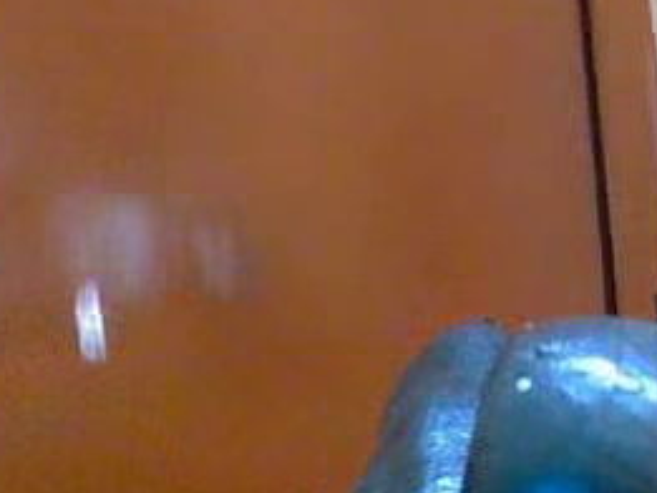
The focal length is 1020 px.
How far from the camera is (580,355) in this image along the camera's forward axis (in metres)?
0.06

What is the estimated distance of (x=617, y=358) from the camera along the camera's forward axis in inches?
2.33

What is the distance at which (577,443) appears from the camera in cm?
5.6

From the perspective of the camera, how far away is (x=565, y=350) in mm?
60

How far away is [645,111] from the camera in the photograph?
0.56 metres
